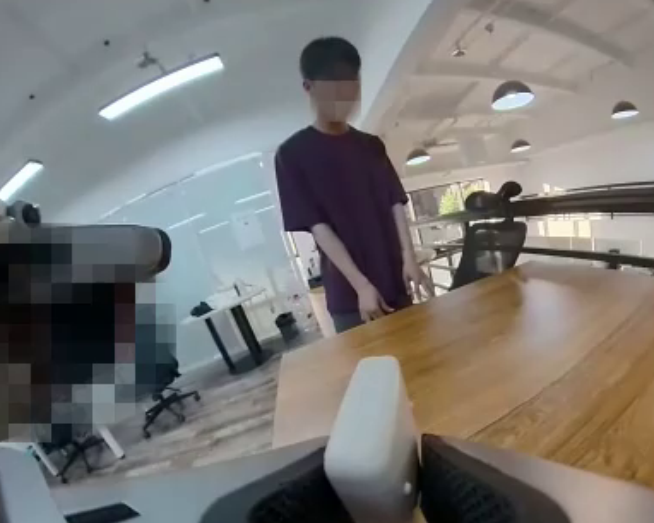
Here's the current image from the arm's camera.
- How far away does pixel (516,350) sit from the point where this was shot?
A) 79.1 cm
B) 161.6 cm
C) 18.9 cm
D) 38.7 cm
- D
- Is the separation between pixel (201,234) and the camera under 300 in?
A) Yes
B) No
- A
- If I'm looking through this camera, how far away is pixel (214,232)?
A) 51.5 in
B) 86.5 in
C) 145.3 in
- C
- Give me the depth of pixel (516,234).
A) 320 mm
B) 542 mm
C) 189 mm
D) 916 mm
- D
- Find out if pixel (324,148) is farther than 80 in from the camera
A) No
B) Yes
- A
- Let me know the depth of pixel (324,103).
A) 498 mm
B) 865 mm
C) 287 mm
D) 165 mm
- B
